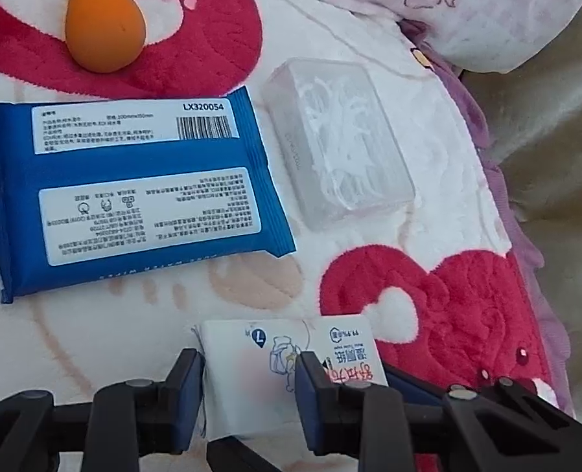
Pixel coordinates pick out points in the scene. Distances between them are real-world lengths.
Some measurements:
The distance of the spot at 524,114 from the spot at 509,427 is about 63.9 cm.
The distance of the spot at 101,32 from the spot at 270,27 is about 12.2 cm.
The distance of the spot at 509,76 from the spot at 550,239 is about 23.1 cm.
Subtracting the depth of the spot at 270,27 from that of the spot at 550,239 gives 29.7 cm.
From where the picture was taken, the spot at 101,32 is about 19.7 cm away.
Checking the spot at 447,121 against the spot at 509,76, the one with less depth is the spot at 447,121.
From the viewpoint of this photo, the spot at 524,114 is 61.2 cm away.
